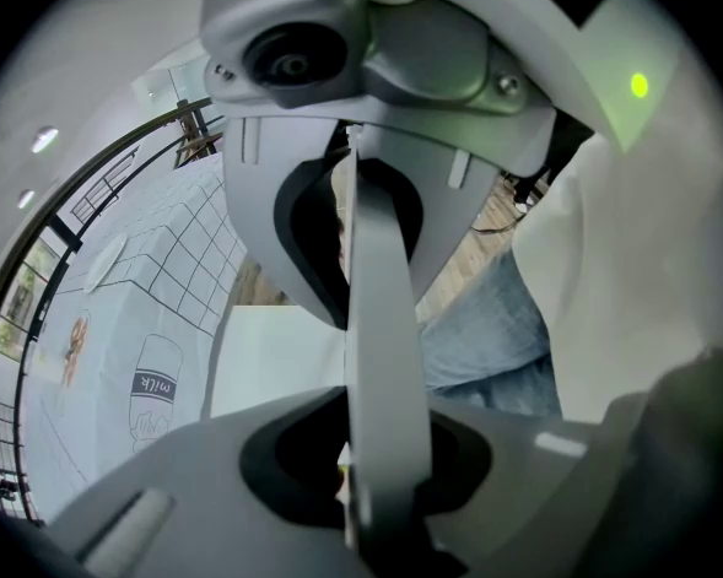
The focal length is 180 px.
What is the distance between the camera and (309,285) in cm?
8.5

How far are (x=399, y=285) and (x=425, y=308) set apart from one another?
3.156 feet

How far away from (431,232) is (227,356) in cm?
54.5

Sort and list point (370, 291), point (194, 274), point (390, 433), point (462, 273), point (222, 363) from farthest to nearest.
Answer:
1. point (462, 273)
2. point (222, 363)
3. point (194, 274)
4. point (370, 291)
5. point (390, 433)

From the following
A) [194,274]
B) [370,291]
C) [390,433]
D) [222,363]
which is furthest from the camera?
[222,363]

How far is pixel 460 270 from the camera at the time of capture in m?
1.102

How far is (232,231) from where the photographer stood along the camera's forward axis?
0.409 metres

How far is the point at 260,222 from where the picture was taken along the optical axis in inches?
2.50

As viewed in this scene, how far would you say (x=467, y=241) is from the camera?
1241mm

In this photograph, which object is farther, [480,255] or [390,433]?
[480,255]

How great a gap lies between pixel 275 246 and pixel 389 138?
0.186ft

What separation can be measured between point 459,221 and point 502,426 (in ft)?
0.252

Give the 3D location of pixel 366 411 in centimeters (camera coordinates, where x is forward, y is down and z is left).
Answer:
(4.7, 3.5, -0.2)

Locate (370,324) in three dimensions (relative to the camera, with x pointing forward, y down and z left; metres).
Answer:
(0.061, 0.012, -0.003)

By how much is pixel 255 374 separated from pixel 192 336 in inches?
7.14

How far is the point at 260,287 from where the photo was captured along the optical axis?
1024mm

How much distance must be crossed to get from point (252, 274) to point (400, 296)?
1234 millimetres

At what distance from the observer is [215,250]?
1.150ft

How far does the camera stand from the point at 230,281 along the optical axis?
0.402 meters

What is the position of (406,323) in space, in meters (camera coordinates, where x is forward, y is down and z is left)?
(0.063, 0.012, -0.016)

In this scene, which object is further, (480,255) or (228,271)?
(480,255)

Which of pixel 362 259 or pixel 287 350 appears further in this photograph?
pixel 287 350

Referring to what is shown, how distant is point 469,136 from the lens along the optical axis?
4.2 cm
